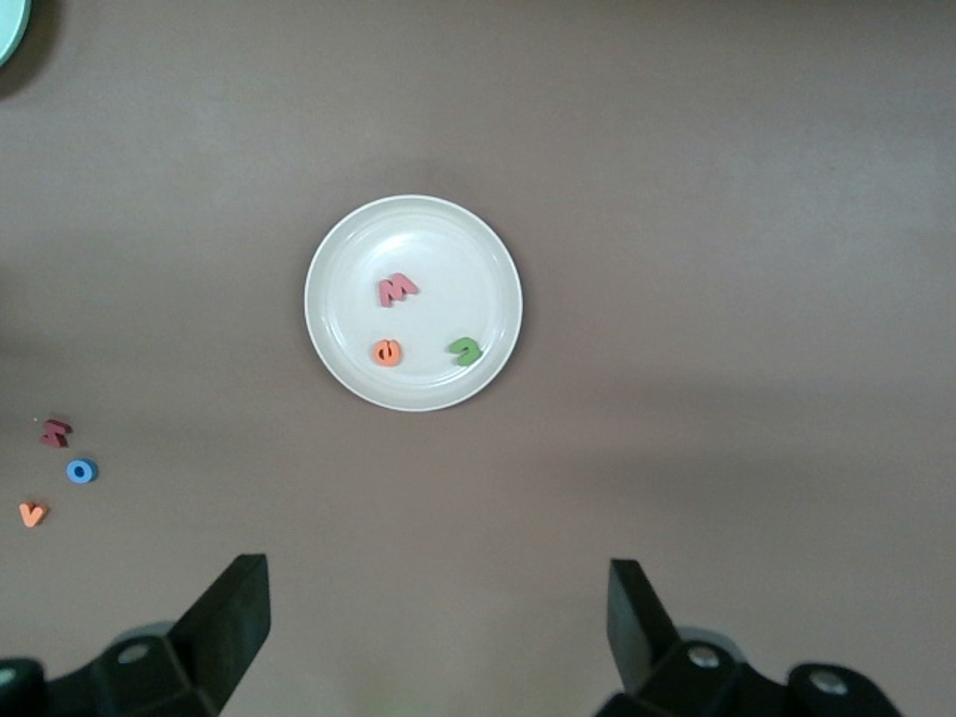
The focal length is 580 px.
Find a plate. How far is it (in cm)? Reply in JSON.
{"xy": [410, 272], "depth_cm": 54.1}
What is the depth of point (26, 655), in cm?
62.7
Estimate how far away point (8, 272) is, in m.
0.546
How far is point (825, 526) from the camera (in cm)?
60.0
